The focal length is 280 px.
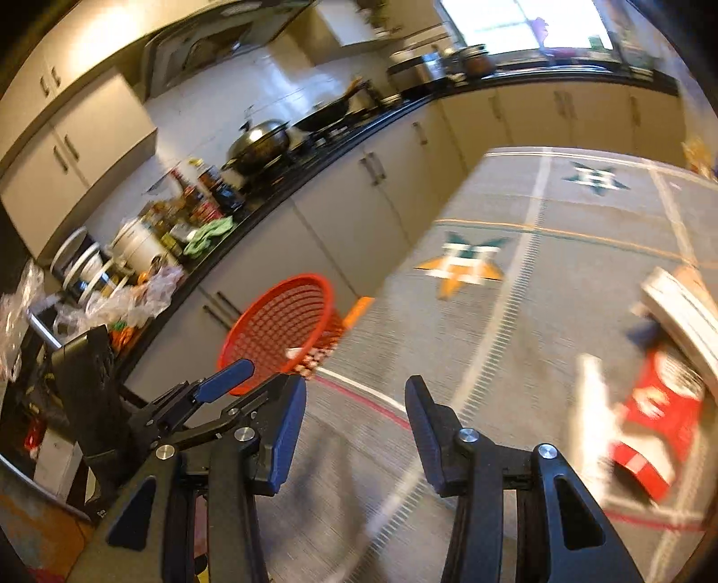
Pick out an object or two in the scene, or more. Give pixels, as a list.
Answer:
- red-and-white flattened packet (651, 431)

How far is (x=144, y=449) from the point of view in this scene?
0.12 meters

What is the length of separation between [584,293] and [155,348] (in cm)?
90.6

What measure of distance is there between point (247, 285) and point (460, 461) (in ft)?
2.69

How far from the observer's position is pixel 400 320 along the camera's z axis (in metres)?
0.26

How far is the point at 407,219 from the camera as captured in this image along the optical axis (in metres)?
1.22

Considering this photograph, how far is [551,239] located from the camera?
9.09 inches

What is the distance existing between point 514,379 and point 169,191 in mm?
1307

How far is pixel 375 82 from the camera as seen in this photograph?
143.5 cm

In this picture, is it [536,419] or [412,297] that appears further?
[412,297]

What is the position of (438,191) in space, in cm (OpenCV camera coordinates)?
(45.1, -63.3, 132.9)

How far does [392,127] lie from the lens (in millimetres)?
1030

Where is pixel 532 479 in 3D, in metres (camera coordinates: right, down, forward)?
(0.054, 0.052, 0.059)

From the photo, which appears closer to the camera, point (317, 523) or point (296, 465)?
point (317, 523)

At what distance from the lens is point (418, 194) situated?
4.039 ft

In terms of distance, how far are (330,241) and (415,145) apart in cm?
70.4

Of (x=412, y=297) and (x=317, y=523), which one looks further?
(x=412, y=297)

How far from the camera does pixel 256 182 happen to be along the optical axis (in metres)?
1.02
